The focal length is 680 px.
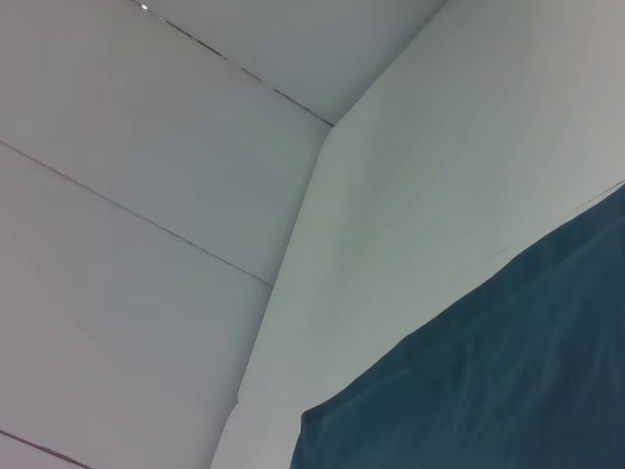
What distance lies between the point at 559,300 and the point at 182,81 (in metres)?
0.969

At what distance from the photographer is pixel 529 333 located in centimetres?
48.0

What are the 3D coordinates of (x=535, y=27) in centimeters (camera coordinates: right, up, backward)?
(24.5, 22.8, -75.4)

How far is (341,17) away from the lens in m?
1.210

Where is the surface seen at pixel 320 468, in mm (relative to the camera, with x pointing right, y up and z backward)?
(7, -223, -651)

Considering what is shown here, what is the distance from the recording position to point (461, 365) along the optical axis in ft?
1.762

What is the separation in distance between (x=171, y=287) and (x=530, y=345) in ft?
2.485

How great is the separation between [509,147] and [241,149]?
0.727 m

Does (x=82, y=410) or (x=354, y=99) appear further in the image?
(x=354, y=99)

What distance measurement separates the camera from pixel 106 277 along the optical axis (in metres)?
1.075

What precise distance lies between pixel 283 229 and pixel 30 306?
478mm

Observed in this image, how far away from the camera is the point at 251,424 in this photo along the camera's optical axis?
935mm

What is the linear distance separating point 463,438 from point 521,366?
6.7cm

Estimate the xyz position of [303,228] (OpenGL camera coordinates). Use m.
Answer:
(-0.016, 0.011, -1.236)

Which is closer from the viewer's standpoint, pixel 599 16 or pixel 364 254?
pixel 599 16

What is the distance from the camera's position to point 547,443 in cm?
41.0

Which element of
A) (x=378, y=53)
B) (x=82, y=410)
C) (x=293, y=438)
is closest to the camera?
(x=293, y=438)

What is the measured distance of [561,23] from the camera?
2.294 feet

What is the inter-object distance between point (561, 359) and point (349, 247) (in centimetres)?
52.4

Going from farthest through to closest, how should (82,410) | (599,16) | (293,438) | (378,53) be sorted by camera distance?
(378,53), (82,410), (293,438), (599,16)

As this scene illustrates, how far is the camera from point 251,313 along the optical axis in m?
1.187

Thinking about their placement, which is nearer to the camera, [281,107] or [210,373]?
[210,373]

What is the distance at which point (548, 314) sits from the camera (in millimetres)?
473
